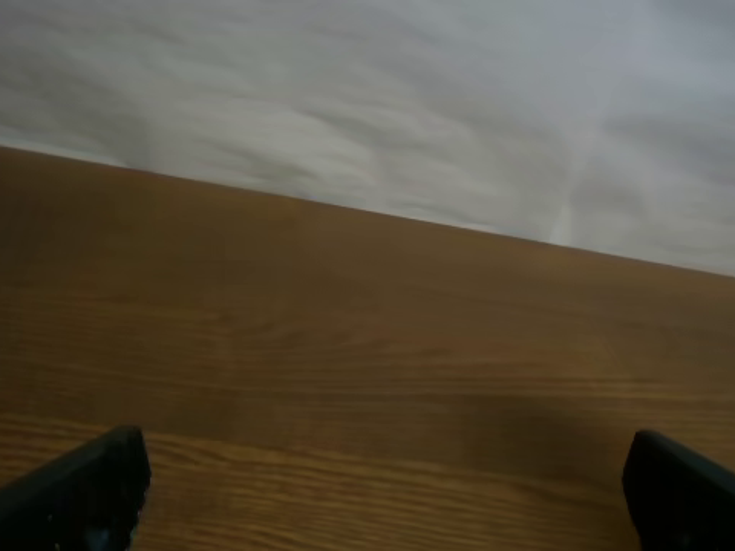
Input: Checking: how far is the surface at (648, 375) from my camera right now?
Output: The depth is 17.2 inches.
Input: what depth is the pale wall at pixel (515, 106) at
Output: Roughly 22.5 inches from the viewpoint.
Input: Which is at a greater distance from the camera, the surface at (71, 185) or the surface at (22, 475)?
Output: That would be the surface at (71, 185).
Input: At what distance from the camera does the surface at (95, 112) appear?
Output: That's 23.2 inches.
